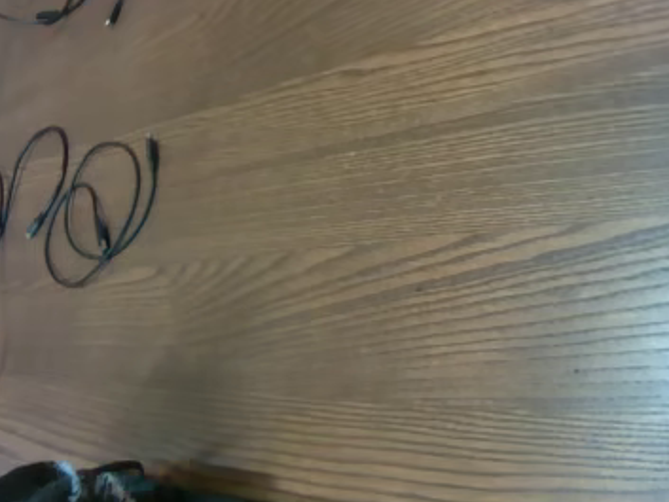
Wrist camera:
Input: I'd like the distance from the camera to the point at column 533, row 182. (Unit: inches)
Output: 15.7 in
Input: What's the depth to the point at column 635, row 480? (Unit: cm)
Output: 31.6 cm
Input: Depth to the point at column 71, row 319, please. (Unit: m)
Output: 0.745 m
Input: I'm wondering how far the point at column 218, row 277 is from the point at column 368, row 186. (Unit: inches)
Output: 7.1 in
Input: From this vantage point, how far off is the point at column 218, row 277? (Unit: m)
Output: 0.590 m
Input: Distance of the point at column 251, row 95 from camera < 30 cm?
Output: no
